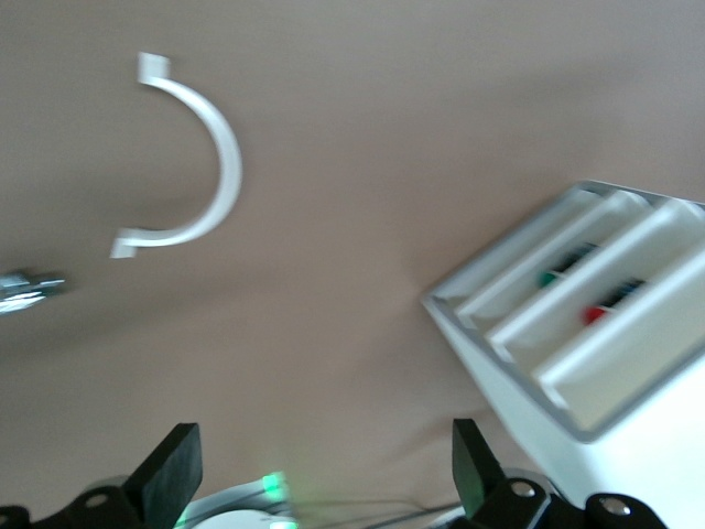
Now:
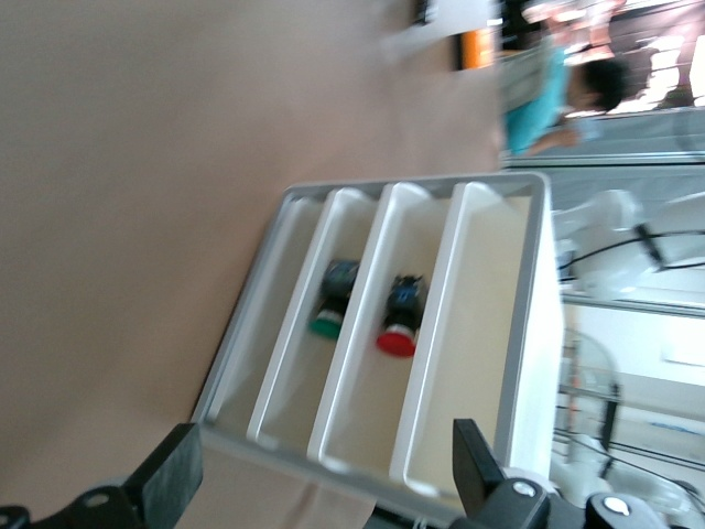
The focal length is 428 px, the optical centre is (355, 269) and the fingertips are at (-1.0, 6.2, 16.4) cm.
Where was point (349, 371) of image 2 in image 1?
[547, 313]
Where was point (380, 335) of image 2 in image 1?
[588, 310]
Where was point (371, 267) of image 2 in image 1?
[606, 255]
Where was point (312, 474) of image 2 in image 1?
[479, 350]
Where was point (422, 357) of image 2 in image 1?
[596, 329]
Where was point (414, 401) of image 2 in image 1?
[571, 349]
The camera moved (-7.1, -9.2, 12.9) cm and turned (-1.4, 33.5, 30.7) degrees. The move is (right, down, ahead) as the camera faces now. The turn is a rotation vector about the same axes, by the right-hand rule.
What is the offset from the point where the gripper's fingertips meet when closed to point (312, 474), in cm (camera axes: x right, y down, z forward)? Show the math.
In image 1: (479, 350)
Lens distortion: small
Without the rotation = (479, 350) rotated by (1.4, -33.5, -30.7) degrees = (255, 331)
Parallax in y = 331 − 474 = -143 px
Pixels from centre = 331 − 269 = 62 px
Depth = (focal length × move down − pixels from centre × move ahead) / parallax = (428 × (-9.2) − 62 × 12.9) / (-143) = (-3937.6 − 799.8) / (-143) = -4737.4 / (-143) = 33.1 cm
Right of the camera ≈ -3.4 cm
Down from the camera ≈ 16.0 cm
Offset = (right, down, depth) − fingertips = (-3.4, 16.0, 33.1) − (-1.0, 6.2, 16.4) = (-2.4, 9.8, 16.7) cm
Between the fingers? no
